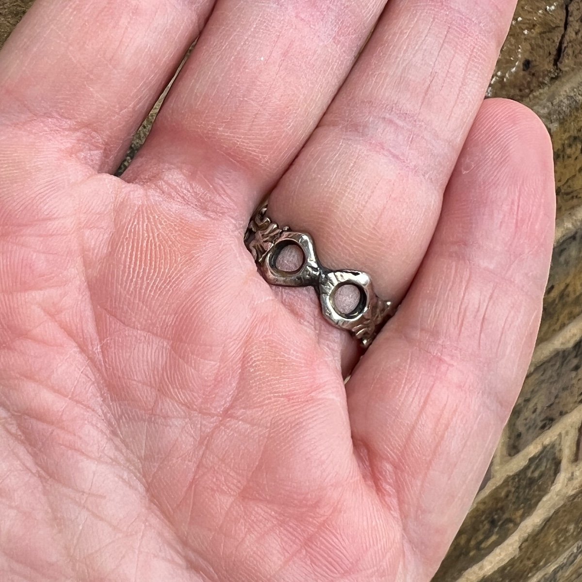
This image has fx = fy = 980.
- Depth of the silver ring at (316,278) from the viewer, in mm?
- 118 mm
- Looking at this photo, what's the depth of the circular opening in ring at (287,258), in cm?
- 11.9 cm
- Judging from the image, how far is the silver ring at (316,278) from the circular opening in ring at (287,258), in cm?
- 0.4 cm
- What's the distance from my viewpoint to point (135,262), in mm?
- 112 mm
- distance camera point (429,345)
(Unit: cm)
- 11.6 cm
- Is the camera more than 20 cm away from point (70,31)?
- No
